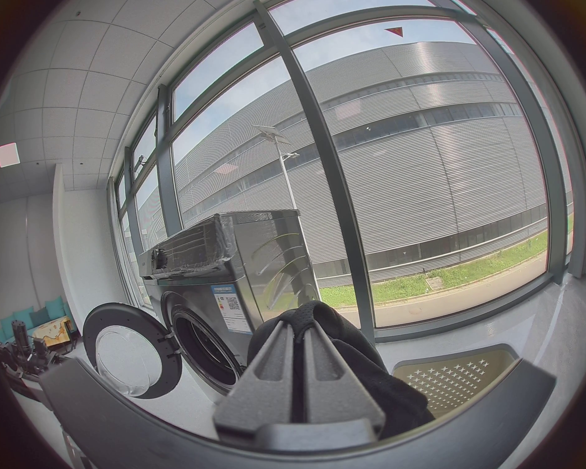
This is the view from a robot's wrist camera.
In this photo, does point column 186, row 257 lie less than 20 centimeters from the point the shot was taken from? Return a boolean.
false
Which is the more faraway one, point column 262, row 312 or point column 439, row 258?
point column 439, row 258
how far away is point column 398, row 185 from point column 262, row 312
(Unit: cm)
74 centimeters
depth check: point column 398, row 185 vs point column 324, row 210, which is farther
point column 324, row 210
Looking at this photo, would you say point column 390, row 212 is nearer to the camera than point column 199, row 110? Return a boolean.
true
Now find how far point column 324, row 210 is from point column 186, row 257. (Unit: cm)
66 centimeters
